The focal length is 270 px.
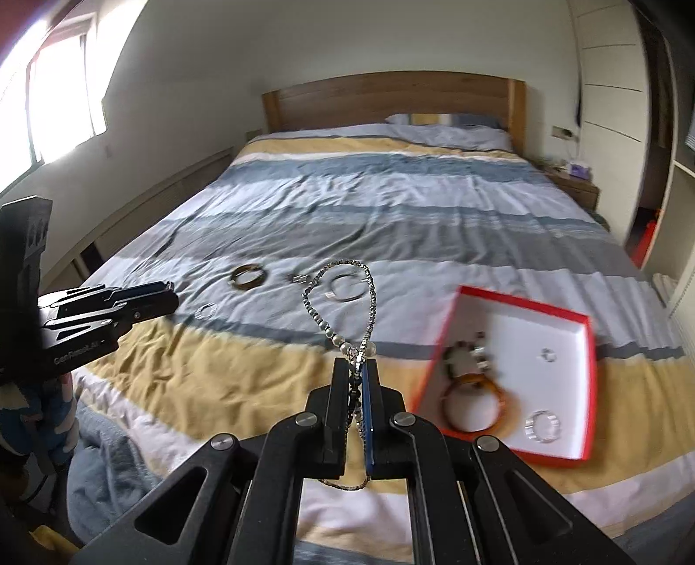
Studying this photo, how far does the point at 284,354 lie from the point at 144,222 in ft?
5.382

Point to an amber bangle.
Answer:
(474, 404)

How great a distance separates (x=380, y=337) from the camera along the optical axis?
353mm

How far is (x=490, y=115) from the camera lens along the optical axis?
4.377ft

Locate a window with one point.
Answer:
(55,95)

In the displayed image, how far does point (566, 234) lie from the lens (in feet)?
1.580

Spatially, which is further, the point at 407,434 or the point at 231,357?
the point at 231,357

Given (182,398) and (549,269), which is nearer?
(182,398)

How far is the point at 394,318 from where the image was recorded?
374mm

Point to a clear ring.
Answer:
(541, 426)

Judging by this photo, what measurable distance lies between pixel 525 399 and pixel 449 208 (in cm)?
51.5

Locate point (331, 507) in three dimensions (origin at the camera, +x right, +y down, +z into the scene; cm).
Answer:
(-1.6, 20.6, 18.5)

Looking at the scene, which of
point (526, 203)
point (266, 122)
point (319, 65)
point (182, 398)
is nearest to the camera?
point (182, 398)

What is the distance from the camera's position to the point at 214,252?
60.7 centimetres

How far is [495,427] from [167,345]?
49.2cm

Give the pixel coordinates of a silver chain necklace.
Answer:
(325,281)

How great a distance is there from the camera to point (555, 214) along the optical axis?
570mm

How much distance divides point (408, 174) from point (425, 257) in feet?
1.875

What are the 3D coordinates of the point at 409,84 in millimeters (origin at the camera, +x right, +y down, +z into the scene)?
(391, -1298, 1385)

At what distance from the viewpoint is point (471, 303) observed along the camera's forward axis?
355 mm

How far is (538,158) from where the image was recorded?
1.412 meters
